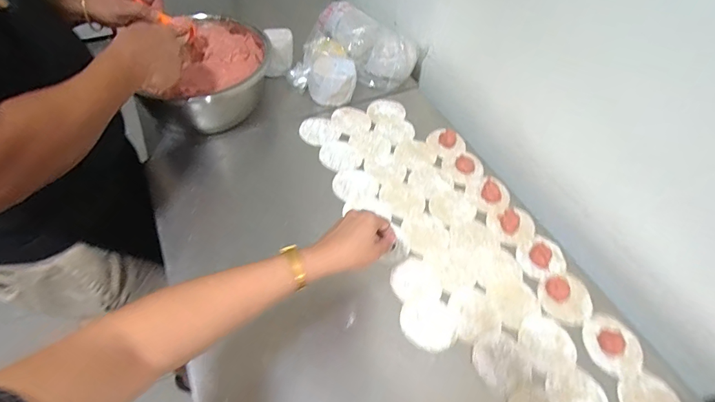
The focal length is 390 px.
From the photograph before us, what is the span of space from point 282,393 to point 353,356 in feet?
0.344

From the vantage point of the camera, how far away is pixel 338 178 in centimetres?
72.6

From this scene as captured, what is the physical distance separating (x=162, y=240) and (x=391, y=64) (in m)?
0.580

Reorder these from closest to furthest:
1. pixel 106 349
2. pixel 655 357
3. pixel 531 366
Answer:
pixel 106 349, pixel 531 366, pixel 655 357

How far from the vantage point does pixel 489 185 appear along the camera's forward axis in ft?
2.354

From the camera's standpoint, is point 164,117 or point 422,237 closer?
point 422,237

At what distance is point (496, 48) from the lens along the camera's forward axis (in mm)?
841

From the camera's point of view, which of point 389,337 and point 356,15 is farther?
point 356,15

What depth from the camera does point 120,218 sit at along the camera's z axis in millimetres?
824

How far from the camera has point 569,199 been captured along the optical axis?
0.740 meters

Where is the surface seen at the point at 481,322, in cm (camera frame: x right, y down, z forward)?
(17.8, 17.6, 58.0)

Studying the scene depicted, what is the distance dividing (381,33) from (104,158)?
641 millimetres

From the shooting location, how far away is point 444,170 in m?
0.756

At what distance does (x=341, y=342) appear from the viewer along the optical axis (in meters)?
0.550

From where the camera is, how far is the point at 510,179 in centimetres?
83.3

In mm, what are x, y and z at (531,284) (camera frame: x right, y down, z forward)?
(270, 130, 629)

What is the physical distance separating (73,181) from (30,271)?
6.70 inches

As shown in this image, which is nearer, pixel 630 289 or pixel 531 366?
pixel 531 366

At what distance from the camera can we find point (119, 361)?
0.268m

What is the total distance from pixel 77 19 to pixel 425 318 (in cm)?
72.8

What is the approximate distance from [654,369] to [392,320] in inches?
15.58

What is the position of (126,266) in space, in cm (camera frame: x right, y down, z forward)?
(-40.6, 11.5, 67.1)

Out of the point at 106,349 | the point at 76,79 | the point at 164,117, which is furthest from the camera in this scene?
the point at 164,117
